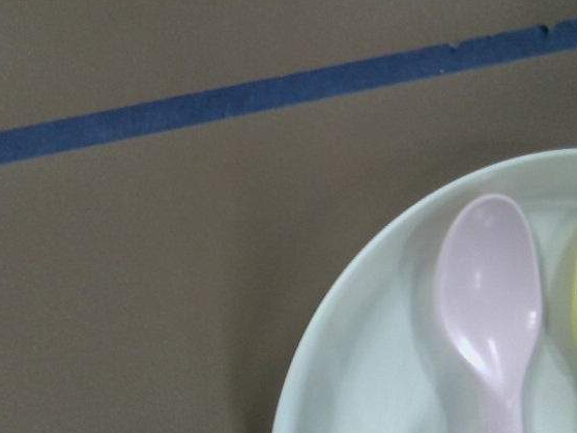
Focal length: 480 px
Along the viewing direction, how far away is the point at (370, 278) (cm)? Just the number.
13.6
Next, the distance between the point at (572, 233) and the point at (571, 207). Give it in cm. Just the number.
0.8
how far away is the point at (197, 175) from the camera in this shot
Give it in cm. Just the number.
15.0
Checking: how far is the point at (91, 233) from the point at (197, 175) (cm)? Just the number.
3.7
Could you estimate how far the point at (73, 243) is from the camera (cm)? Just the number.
14.8
